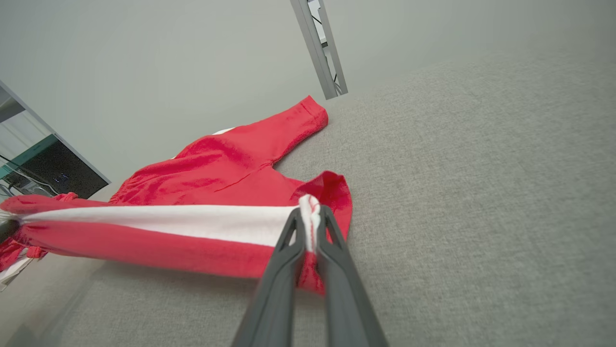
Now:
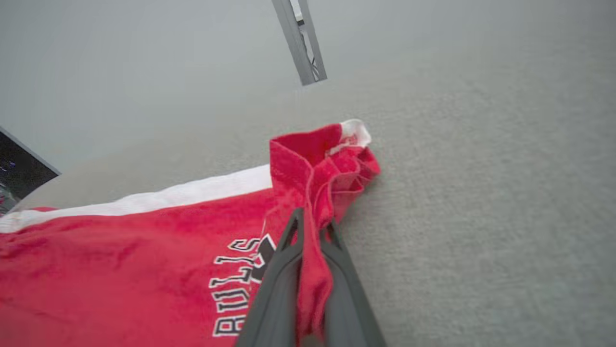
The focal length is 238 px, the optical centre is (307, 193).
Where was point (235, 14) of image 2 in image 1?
[268, 40]
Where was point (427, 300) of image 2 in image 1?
[425, 227]
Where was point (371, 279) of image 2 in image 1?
[386, 219]
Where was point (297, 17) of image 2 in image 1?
[321, 40]
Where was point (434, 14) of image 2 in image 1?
[445, 32]
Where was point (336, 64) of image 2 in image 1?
[356, 80]
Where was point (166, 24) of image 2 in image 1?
[209, 51]
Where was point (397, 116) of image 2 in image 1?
[407, 115]
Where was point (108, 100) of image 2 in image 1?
[157, 117]
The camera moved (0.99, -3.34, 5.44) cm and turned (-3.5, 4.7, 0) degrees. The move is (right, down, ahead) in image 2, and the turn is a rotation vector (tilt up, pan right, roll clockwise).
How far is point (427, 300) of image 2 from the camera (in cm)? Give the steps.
Same point in image 1: (425, 227)
Lens distortion: small
With the camera's turn undone = (425, 227) rotated by (3.5, -4.7, 0) degrees = (401, 211)
Shift in y = 211 - 300 = -89 px
Pixels from centre = 211 - 193 = 18 px
Depth = (focal length * move down - pixels from centre * move ahead) / shift = (238 * (-3.34) - 18 * 5.44) / (-89) = (-794.92 - 97.92) / (-89) = -892.84 / (-89) = 10.0 cm
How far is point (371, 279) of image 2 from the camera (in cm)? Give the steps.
Same point in image 1: (386, 219)
Lens distortion: small
With the camera's turn undone = (386, 219) rotated by (3.5, -4.7, 0) degrees = (365, 204)
Shift in y = 204 - 279 = -75 px
Pixels from centre = 204 - 193 = 11 px
Depth = (focal length * move down - pixels from centre * move ahead) / shift = (238 * (-3.34) - 11 * 5.44) / (-75) = (-794.92 - 59.84) / (-75) = -854.76 / (-75) = 11.4 cm
